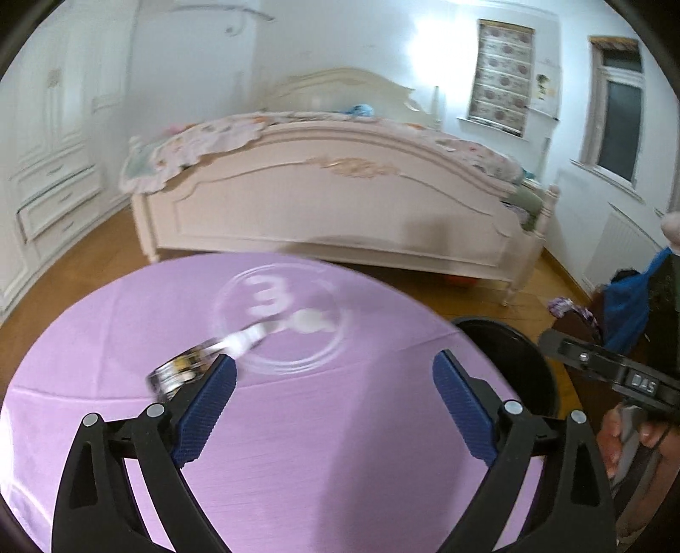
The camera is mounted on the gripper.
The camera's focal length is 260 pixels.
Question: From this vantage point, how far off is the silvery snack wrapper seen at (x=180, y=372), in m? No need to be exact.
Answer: ~0.19 m

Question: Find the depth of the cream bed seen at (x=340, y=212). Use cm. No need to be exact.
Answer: ~99 cm

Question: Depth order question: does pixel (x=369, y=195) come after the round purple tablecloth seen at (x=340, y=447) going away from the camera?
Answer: Yes

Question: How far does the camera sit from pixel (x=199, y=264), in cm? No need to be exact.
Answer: ~32 cm

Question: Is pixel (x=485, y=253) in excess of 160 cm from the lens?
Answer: No

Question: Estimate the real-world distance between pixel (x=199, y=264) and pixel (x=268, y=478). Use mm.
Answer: ~271 mm

